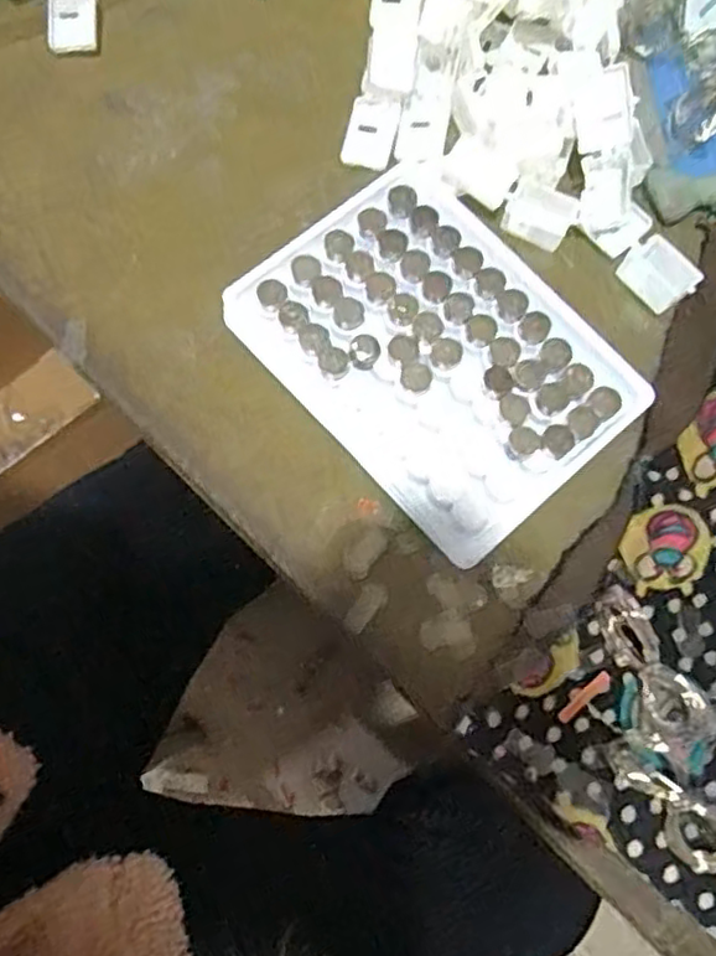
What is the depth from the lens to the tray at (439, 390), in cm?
27.7
